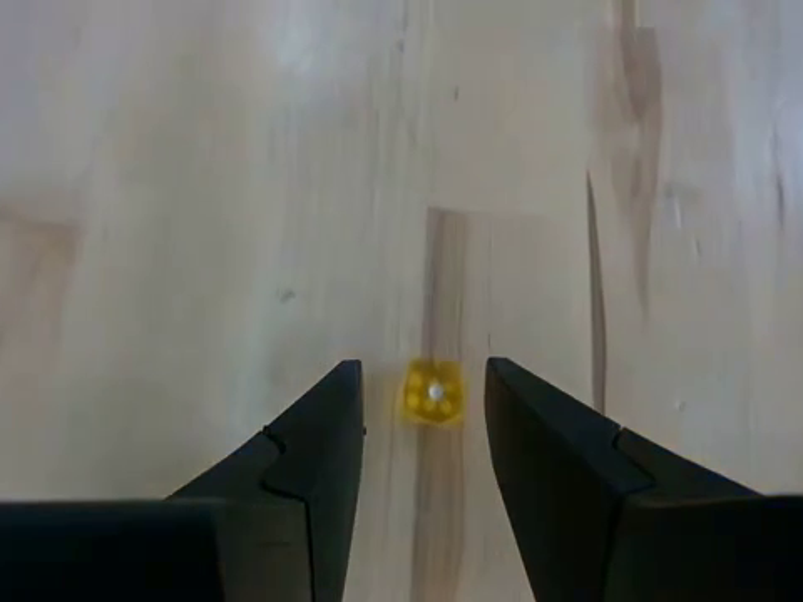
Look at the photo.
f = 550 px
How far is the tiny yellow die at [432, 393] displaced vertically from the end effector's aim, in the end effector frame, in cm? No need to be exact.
Go 1 centimeter down.

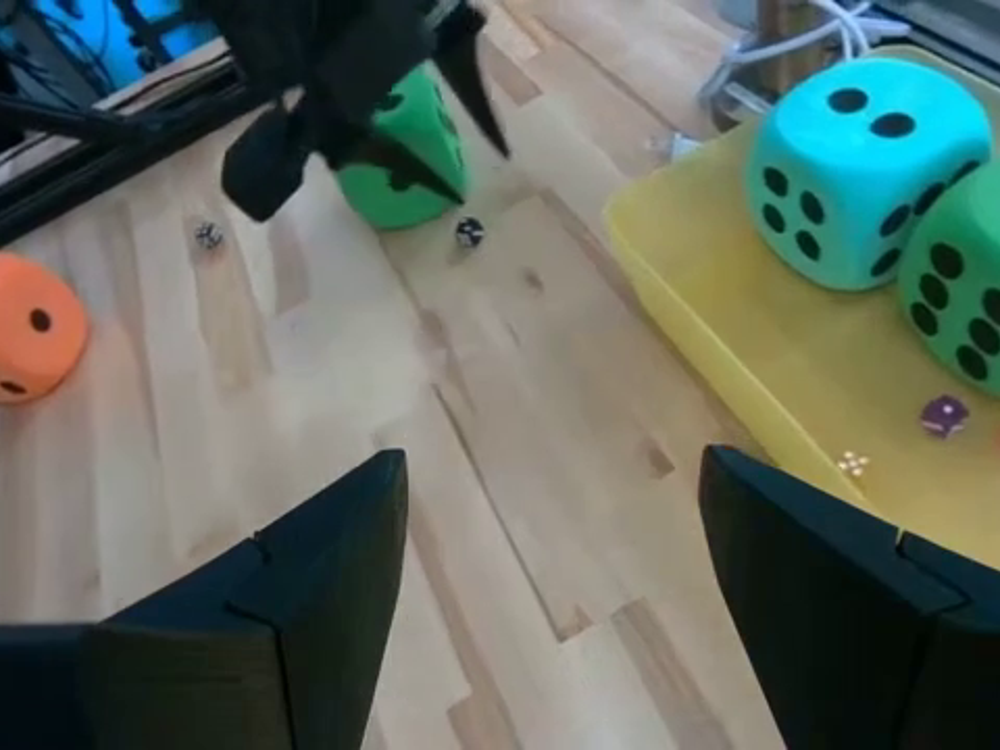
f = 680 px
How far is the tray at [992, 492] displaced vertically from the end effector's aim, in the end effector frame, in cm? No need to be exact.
Go 9 centimeters down.

